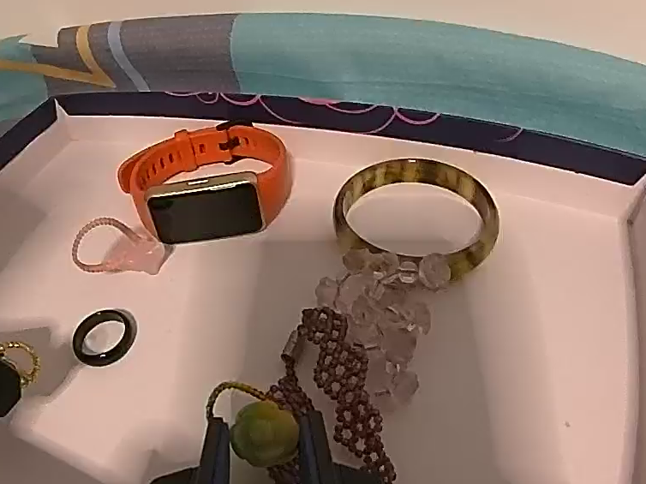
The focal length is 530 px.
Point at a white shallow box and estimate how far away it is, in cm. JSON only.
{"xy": [558, 397], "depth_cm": 13.6}
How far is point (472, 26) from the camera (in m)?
0.221
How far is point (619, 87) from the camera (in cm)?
18.9
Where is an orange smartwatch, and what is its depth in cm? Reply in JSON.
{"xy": [211, 192], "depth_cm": 18.6}
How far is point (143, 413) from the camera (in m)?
0.157
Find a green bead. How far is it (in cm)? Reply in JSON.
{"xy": [262, 432], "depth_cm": 12.3}
